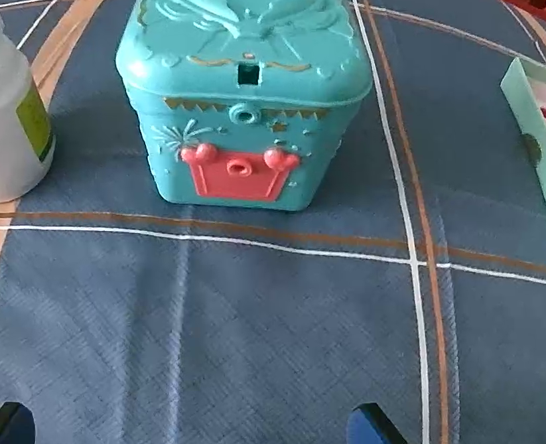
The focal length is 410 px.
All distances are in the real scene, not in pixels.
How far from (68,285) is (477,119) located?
0.251m

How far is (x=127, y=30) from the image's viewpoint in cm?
11.8

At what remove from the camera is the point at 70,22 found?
246mm

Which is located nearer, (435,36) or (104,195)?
(104,195)

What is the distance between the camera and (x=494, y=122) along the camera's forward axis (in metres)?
0.237

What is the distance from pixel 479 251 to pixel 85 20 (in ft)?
0.938

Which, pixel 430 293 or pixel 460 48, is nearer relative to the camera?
pixel 430 293

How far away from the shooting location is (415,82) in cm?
24.2

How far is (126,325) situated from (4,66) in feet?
0.389

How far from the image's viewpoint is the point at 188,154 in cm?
14.1

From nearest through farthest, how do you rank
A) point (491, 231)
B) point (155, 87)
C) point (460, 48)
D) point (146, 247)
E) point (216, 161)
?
point (155, 87) → point (216, 161) → point (146, 247) → point (491, 231) → point (460, 48)

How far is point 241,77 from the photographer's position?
0.371 feet

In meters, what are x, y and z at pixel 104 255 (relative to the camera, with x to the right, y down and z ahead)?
(-0.071, 0.013, 0.162)

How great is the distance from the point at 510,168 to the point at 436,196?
0.069 metres

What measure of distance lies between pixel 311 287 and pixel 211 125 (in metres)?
0.077

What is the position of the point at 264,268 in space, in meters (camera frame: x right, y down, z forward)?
(-0.003, 0.019, 0.167)

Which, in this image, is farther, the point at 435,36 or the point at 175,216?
the point at 435,36

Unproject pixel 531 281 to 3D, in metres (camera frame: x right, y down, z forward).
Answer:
(0.138, 0.023, 0.183)

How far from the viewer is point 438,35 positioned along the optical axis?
0.282 metres

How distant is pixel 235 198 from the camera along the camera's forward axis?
17.1cm

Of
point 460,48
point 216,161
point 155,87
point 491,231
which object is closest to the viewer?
point 155,87

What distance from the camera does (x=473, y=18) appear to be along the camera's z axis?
31.8 cm
